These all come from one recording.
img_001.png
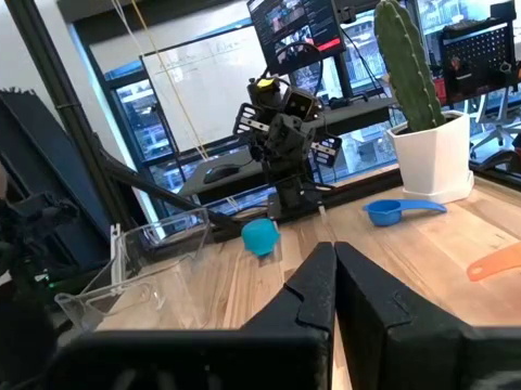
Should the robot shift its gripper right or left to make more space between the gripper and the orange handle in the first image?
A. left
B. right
A.
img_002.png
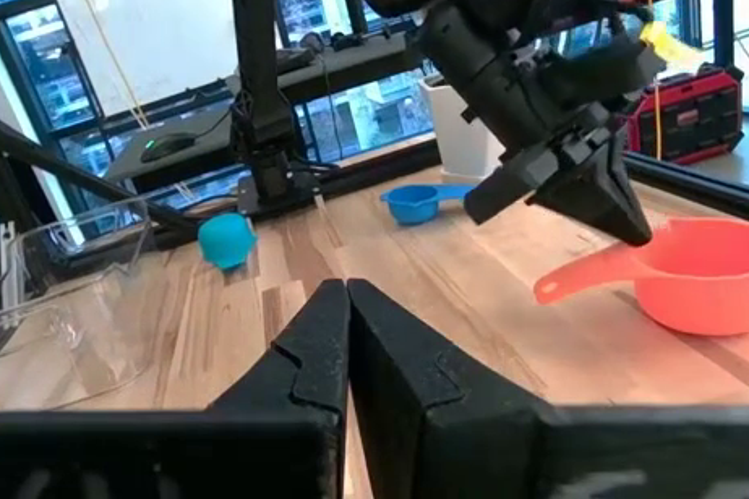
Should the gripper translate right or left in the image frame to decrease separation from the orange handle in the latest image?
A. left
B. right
B.
